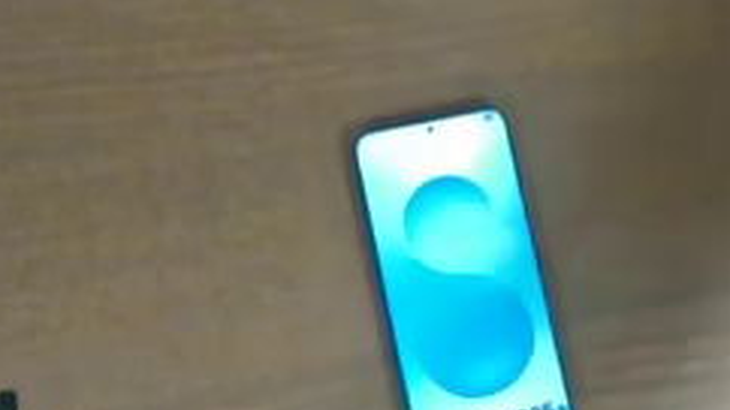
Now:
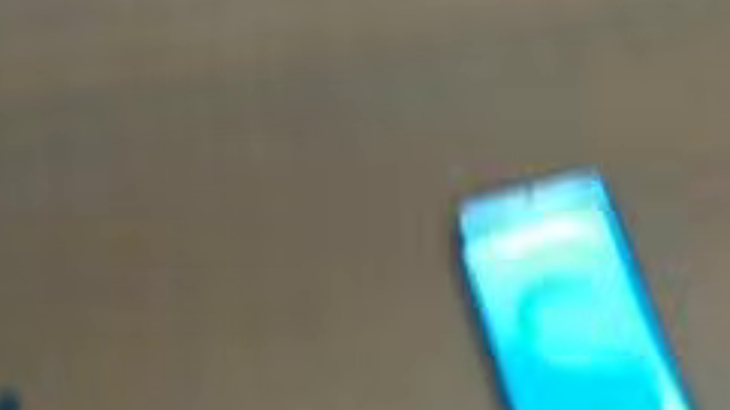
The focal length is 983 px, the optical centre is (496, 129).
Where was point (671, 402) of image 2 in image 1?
[538, 314]
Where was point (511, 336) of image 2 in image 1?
[394, 238]
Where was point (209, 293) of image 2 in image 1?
[91, 169]
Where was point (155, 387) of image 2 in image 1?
[34, 262]
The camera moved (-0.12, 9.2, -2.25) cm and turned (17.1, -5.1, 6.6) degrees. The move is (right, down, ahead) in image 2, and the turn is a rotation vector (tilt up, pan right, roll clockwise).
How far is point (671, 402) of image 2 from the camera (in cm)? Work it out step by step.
Same point in image 1: (538, 314)
Lens distortion: small
Without the rotation = (538, 314) rotated by (-17.1, 5.1, -6.6) degrees = (678, 637)
Disparity in y = 637 - 402 = 235 px
Pixels from centre = 637 - 129 = 508 px
Depth = (focal length * move down - pixels from centre * move ahead) / disparity = (983 * 9.2 - 508 * (-2.25)) / 235 = (9043.6 - (-1143)) / 235 = 10186.6 / 235 = 43.3 cm
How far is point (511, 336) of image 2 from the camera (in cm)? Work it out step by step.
Same point in image 1: (394, 238)
Lens distortion: small
Without the rotation = (394, 238) rotated by (-17.1, 5.1, -6.6) degrees = (510, 560)
Disparity in y = 560 - 336 = 224 px
Pixels from centre = 560 - 129 = 431 px
Depth = (focal length * move down - pixels from centre * move ahead) / disparity = (983 * 9.2 - 431 * (-2.25)) / 224 = (9043.6 - (-969.75)) / 224 = 10013.35 / 224 = 44.7 cm
